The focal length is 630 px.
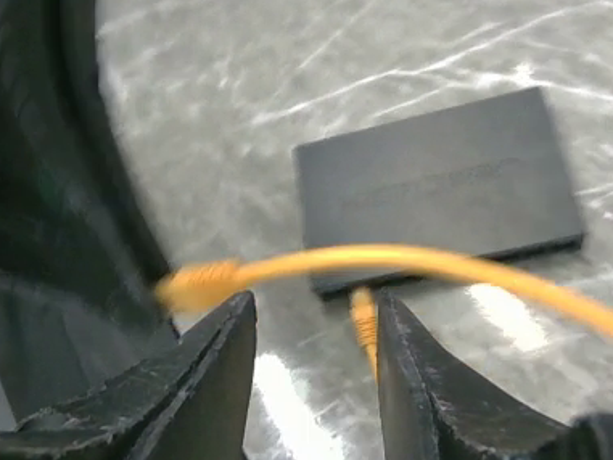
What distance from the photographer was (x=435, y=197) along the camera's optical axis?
370 mm

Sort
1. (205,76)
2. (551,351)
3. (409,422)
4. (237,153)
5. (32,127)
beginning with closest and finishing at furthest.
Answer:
(409,422), (32,127), (551,351), (237,153), (205,76)

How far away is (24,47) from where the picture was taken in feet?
0.549

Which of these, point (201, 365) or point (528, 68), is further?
point (528, 68)

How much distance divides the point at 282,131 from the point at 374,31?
0.100m

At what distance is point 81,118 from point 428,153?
237 millimetres

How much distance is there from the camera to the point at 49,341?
432 mm

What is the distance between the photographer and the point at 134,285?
20.2cm

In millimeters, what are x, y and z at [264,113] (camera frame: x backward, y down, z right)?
(-458, -84, -30)

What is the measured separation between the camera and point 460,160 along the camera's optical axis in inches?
14.72

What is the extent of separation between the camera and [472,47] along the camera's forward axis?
1.410ft

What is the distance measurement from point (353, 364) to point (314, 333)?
0.031m

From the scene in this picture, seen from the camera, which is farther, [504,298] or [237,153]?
[237,153]

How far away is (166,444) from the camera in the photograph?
7.9 cm

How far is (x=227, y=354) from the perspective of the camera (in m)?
0.118

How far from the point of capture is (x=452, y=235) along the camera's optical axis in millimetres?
358

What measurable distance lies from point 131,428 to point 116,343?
36.3 centimetres

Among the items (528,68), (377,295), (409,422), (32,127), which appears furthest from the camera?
(528,68)

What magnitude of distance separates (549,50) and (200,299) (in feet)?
1.043

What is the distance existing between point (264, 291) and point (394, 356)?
0.992 ft

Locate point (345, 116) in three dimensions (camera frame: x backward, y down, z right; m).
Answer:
(-0.438, -0.078, 0.027)

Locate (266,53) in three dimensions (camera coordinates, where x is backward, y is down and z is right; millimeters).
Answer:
(-479, -133, -30)

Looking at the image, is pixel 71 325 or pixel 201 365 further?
pixel 71 325
